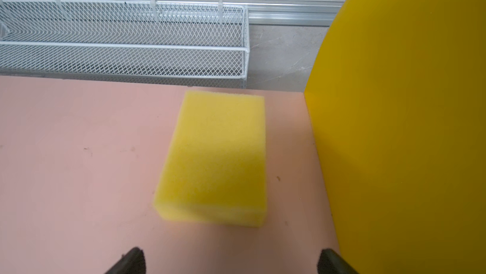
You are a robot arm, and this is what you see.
<question>Consider two claims. First: the yellow block at 417,92 is farther from the lens than the thick yellow sponge at 212,185. Second: the thick yellow sponge at 212,185 is farther from the lens than the yellow block at 417,92. Which one is wrong, the second claim or the first claim?
(1) the first claim (2) the second claim</question>
<answer>1</answer>
<question>Suppose the left side of the image were blacked out. Would the yellow block at 417,92 be hidden?
(1) yes (2) no</question>
<answer>2</answer>
<question>Claim one: the yellow block at 417,92 sits left of the thick yellow sponge at 212,185. Claim two: the yellow block at 417,92 sits right of the thick yellow sponge at 212,185. Which claim is true, the first claim or the second claim?
(1) the second claim (2) the first claim</question>
<answer>1</answer>
<question>If the camera may only move in a straight line, which of the thick yellow sponge at 212,185 or the yellow block at 417,92 is the shorter trip to bump?
(1) the yellow block (2) the thick yellow sponge</question>
<answer>1</answer>
